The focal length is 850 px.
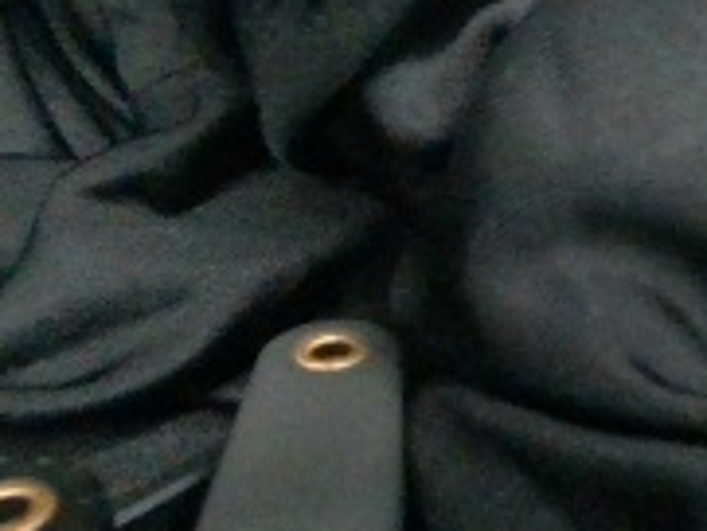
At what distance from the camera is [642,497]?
0.06 meters

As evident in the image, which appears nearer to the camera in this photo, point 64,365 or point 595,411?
point 595,411

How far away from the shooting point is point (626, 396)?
0.212ft

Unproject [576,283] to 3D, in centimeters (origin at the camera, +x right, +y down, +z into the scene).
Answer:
(1.8, 0.1, 6.7)

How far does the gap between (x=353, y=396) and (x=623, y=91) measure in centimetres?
3.6

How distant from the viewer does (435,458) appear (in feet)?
0.24

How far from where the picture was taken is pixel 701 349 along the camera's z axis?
0.07 m

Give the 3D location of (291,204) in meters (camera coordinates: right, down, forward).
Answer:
(-0.007, -0.007, 0.103)

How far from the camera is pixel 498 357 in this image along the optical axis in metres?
0.07

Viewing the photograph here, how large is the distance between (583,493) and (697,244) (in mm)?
22

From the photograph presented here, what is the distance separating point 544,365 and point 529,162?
1.6cm

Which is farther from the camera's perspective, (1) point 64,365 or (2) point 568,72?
(1) point 64,365

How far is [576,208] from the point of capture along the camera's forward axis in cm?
6.6

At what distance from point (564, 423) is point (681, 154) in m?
0.02

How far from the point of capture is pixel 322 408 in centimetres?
7.7

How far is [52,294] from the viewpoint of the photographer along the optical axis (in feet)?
0.34

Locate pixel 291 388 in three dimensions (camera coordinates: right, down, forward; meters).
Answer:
(-0.005, 0.012, 0.081)

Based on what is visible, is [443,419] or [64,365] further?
[64,365]

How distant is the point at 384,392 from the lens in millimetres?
79

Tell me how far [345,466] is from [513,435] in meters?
0.01
